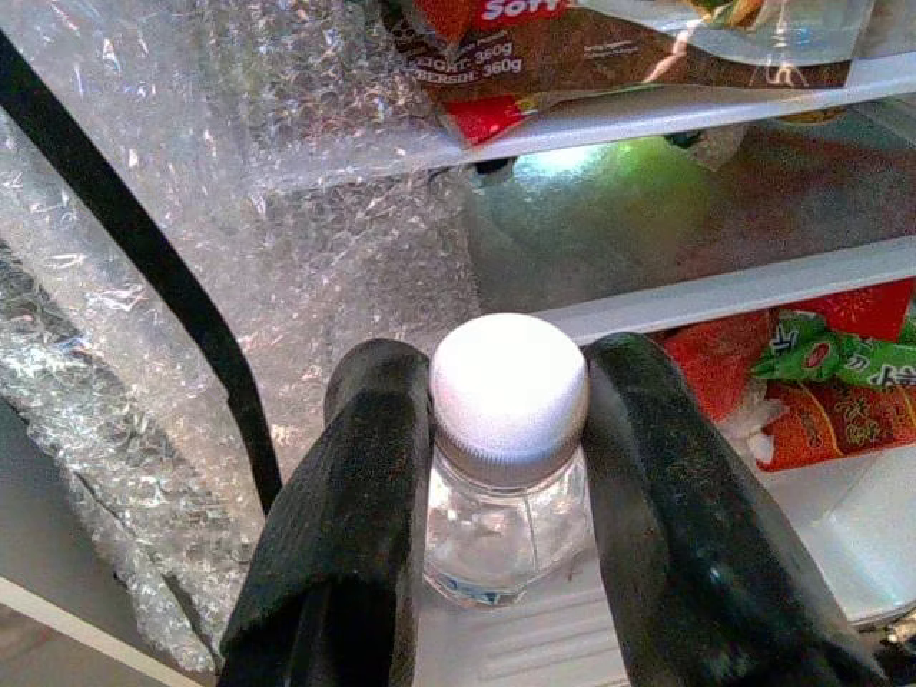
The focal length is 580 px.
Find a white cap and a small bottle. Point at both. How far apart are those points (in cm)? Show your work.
White cap: at (507, 375), depth ≈ 9.0 cm
Small bottle: at (510, 514), depth ≈ 10.3 cm
Gap in the image plane ≈ 2.6 cm
Depth gap = 10.3 − 9.0 = 1.3 cm
Total distance = √(gap in the image plane² + depth gap²) = √(2.6² + 1.3²) = 2.9 cm
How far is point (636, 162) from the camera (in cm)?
55.0
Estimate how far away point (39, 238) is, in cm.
13.5
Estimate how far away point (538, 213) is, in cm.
50.6
